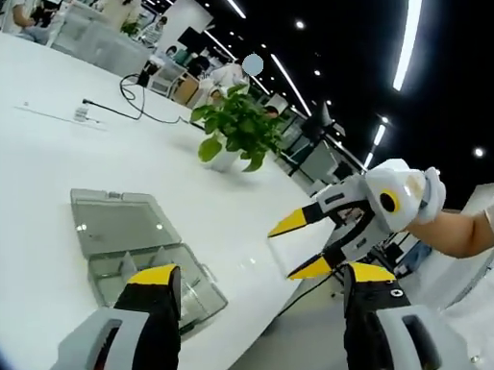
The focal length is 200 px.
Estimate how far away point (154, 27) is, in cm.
258.9
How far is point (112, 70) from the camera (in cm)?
76.3
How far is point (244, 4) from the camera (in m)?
3.464
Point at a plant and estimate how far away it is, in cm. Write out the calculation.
Location: (250, 133)
Edge pixels: (199, 155), (265, 116)
Apparent size = sqrt((265 - 199)^2 + (155 - 116)^2) = 77 px
Physical size: about 26.9 cm
Distance from the camera = focal length * physical size / apparent size = 200 * 26.9 / 77 = 69.9 cm
